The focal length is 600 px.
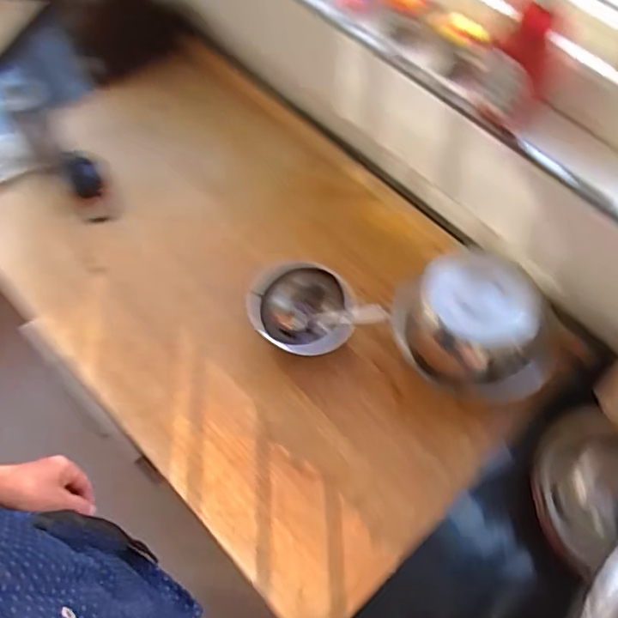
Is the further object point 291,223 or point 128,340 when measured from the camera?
point 291,223

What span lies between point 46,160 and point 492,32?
63.6 centimetres

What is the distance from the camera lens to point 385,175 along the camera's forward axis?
2.892 feet

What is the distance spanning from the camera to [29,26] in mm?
1012

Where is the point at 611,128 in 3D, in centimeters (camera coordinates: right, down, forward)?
(32.4, -19.4, 64.0)

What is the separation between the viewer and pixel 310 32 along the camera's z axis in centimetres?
75.6

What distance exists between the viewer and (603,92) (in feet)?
2.000

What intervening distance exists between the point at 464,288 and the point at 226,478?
1.203 feet

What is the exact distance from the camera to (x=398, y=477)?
73.8 cm

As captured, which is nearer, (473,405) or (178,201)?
(473,405)

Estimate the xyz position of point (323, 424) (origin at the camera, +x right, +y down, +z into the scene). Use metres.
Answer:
(0.018, 0.149, 0.773)

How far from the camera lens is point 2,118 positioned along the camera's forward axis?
90.4cm

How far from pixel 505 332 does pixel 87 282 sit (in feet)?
1.793

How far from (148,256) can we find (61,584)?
56.3 cm

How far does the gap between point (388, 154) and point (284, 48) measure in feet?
0.668

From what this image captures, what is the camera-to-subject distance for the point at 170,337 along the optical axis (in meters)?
0.802

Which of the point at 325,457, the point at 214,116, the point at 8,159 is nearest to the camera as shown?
the point at 325,457

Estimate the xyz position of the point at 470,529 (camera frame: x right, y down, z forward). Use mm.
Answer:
(255, 347, 941)

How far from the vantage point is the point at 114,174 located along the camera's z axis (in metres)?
0.930

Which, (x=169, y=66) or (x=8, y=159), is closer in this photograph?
(x=8, y=159)

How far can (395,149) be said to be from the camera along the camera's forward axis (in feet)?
2.677

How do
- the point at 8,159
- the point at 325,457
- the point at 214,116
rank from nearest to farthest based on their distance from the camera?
the point at 325,457 → the point at 8,159 → the point at 214,116

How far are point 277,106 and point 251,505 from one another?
0.611 meters
